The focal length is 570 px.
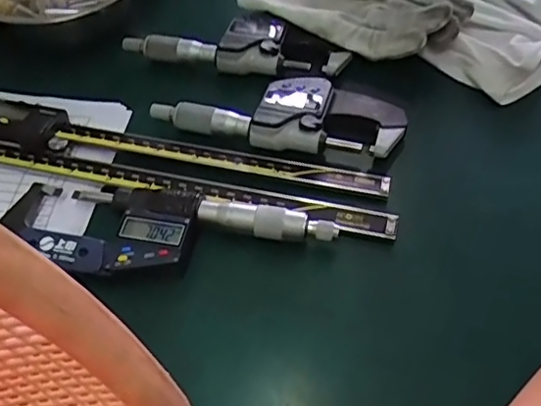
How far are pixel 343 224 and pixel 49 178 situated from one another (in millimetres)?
179

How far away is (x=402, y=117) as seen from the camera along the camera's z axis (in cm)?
35.3

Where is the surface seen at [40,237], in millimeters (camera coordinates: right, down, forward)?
(-125, 19, 308)

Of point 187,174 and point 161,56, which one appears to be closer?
point 187,174

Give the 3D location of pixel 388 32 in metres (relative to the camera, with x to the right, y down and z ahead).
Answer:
(0.080, -0.115, 0.384)

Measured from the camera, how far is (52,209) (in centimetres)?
33.3

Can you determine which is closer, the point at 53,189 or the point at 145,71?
the point at 53,189

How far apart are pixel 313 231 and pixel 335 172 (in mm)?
51

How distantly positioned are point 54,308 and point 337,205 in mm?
188

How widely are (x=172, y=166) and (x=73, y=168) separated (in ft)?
0.201

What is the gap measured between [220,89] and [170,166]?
0.281ft

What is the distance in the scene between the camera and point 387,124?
34.6 centimetres

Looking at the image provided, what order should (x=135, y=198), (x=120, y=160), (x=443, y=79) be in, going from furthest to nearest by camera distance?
(x=443, y=79) > (x=120, y=160) > (x=135, y=198)

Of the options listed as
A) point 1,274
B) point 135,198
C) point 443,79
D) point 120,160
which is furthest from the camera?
point 443,79

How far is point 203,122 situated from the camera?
1.159 feet

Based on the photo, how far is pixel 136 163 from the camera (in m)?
0.345

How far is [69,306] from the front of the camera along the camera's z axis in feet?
0.564

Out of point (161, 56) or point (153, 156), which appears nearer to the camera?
point (153, 156)

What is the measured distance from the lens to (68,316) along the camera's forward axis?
0.566 feet

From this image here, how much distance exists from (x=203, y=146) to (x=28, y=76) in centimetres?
17.4

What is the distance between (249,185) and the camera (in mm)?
331

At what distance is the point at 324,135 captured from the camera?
1.120ft

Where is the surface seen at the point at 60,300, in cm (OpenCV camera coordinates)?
(-6.3, 2.9, 16.9)
